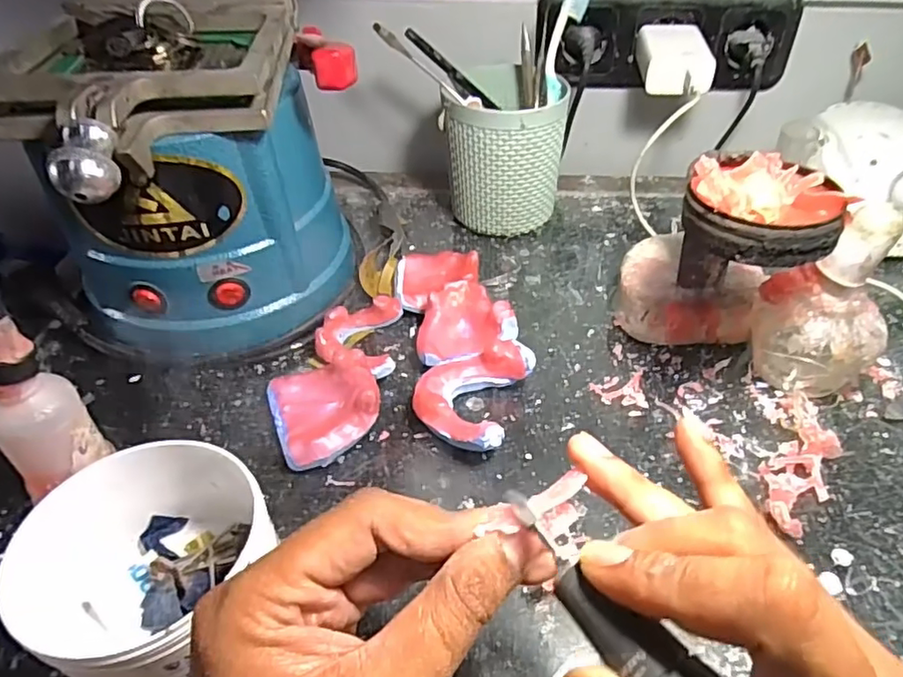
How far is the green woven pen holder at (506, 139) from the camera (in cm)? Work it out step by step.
Edges: (507, 63), (507, 237)
Physical size ≈ 14.2 cm
Size in the image = 237 - 63 = 174 px
Focal length ≈ 600 px
Distance = focal length · physical size / size in the image = 600 · 14.2 / 174 = 49.0 cm
